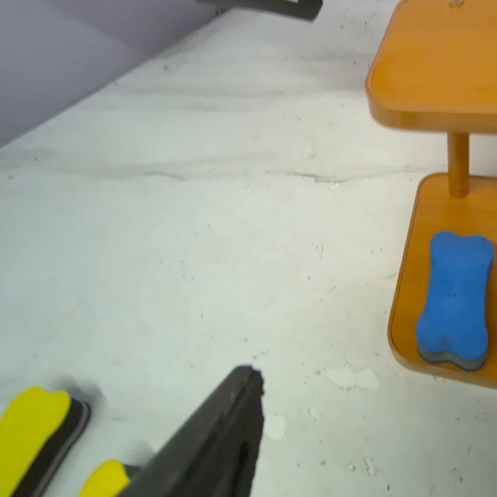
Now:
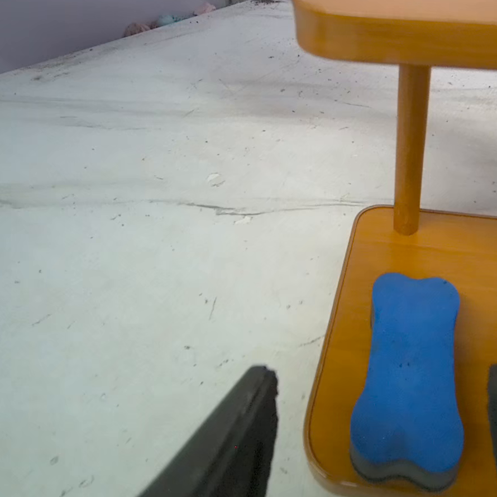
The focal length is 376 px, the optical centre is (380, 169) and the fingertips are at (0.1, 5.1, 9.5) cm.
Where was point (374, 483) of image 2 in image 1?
[432, 364]
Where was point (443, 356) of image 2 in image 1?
[479, 291]
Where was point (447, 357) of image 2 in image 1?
[482, 292]
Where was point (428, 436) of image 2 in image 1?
[465, 340]
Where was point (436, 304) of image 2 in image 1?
[476, 255]
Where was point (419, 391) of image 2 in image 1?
[460, 313]
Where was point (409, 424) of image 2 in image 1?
[453, 332]
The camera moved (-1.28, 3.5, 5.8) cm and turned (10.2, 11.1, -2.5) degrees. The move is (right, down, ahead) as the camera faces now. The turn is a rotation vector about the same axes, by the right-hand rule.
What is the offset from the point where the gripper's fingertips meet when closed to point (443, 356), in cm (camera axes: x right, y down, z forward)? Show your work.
Match in image 1: (479, 291)
Lens distortion: small
With the camera's turn undone = (479, 291) rotated by (-10.2, -11.1, 2.5) degrees = (401, 368)
Parallax in x = 401 − 443 = -42 px
Pixels from centre = 401 − 380 = 21 px
Depth = (focal length × move right − pixels from centre × move ahead) ÷ parallax = (376 × (-1.28) − 21 × 5.8) ÷ (-42) = (-481.28 − 121.8) ÷ (-42) = -603.08 ÷ (-42) = 14.4 cm
Right of the camera ≈ 2.4 cm
Down from the camera ≈ 6.7 cm
From the fingertips = (right, down, depth) − fingertips = (2.4, 6.7, 14.4) − (0.1, 5.1, 9.5) = (2.3, 1.6, 4.9) cm
Is that point where the fingertips would close? no
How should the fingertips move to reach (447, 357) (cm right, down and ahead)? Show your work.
Match in image 1: (482, 292)
Lens distortion: small
With the camera's turn undone = (482, 292) rotated by (-10.2, -11.1, 2.5) degrees = (404, 369)
Parallax in x = 404 − 447 = -43 px
Pixels from centre = 404 − 380 = 24 px
Depth = (focal length × move right − pixels from centre × move ahead) ÷ parallax = (376 × (-1.28) − 24 × 5.8) ÷ (-43) = (-481.28 − 139.2) ÷ (-43) = -620.48 ÷ (-43) = 14.4 cm
Right of the camera ≈ 2.6 cm
Down from the camera ≈ 6.7 cm
From the fingertips = (right, down, depth) − fingertips = (2.6, 6.7, 14.4) − (0.1, 5.1, 9.5) = (2.5, 1.6, 4.9) cm
Is that point where the fingertips would close? no
